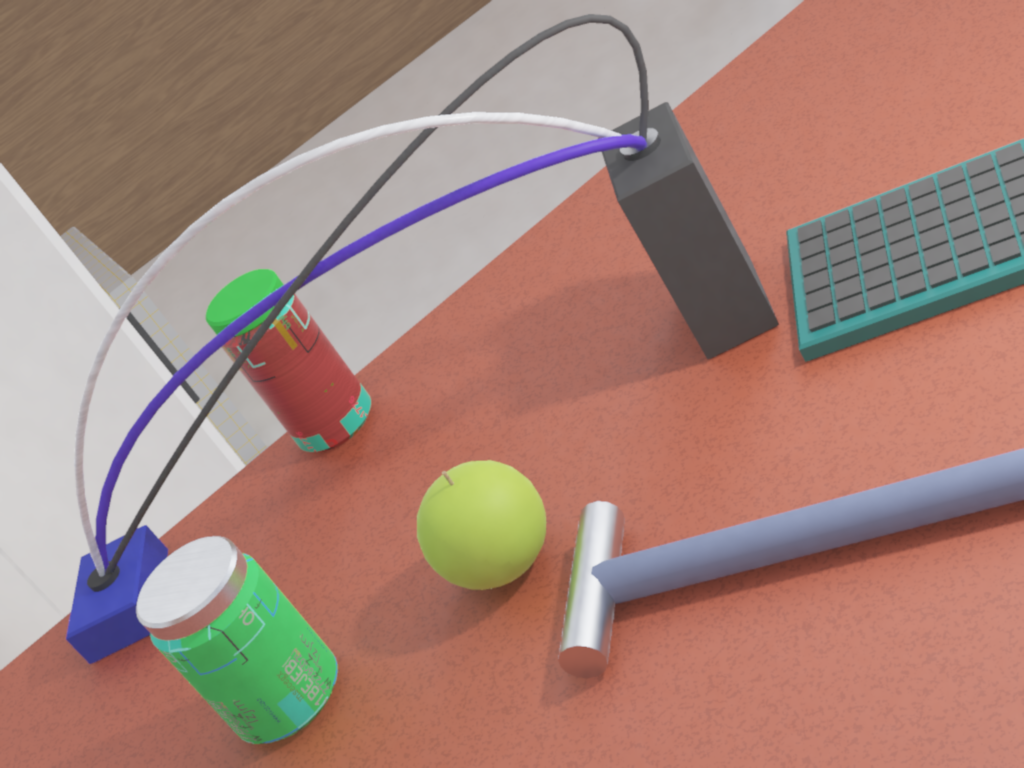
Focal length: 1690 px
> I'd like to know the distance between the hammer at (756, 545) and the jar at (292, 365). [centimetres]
40.8 cm
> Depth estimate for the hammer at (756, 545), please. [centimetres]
89.9 cm
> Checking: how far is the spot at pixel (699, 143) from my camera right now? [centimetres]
129.1 cm
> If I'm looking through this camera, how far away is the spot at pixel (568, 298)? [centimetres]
121.8 cm
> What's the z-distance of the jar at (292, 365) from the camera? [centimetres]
117.5 cm
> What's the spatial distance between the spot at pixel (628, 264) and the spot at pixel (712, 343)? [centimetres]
16.0 cm
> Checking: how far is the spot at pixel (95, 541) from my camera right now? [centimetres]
116.0 cm
